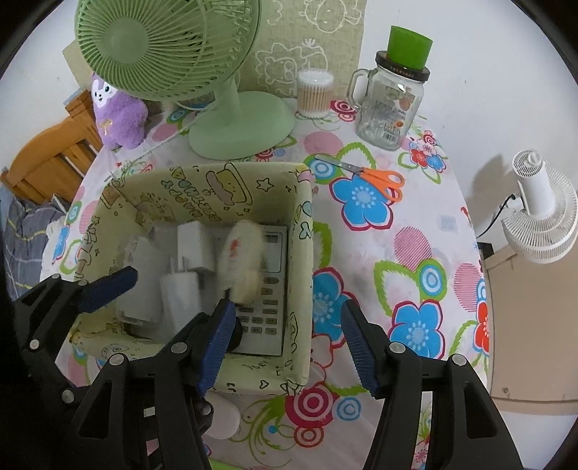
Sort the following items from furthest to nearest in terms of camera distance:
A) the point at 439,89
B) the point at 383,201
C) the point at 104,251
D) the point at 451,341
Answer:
the point at 439,89, the point at 383,201, the point at 451,341, the point at 104,251

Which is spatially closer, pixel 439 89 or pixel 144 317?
pixel 144 317

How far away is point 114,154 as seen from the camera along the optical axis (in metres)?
0.32

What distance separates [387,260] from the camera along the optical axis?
22.6 cm

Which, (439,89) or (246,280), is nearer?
(246,280)

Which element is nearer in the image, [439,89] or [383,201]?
[383,201]

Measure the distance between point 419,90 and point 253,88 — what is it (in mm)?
296

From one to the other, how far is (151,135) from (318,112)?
31.4 cm

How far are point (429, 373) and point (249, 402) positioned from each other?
17.9 cm

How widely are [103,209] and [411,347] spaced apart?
1.107 feet

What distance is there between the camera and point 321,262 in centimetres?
22.8

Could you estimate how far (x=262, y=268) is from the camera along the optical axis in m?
0.19

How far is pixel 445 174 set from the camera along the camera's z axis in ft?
0.90

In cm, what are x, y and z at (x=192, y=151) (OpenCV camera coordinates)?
(-14.9, -15.0, 30.2)

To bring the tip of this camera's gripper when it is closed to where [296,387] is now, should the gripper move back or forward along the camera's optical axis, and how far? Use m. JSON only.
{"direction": "back", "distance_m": 0.030}

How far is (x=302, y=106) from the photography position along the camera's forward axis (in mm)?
309

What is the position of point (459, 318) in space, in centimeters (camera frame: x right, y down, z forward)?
(20.4, 8.4, 19.5)

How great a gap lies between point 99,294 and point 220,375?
0.10 metres

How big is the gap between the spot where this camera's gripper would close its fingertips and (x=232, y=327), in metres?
0.04

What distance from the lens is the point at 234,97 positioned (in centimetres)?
25.8

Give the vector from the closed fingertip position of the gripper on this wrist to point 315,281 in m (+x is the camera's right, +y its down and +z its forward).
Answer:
(0.027, -0.003, 0.092)

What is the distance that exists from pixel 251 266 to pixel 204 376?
0.12 m

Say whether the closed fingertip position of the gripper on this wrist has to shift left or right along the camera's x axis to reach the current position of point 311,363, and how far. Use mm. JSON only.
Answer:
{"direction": "right", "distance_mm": 22}

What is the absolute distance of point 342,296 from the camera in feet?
0.70

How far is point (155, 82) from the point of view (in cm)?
13.8

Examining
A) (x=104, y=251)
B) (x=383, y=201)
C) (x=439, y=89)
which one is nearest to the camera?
(x=104, y=251)

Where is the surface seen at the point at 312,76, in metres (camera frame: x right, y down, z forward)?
(0.038, -0.259, 0.262)
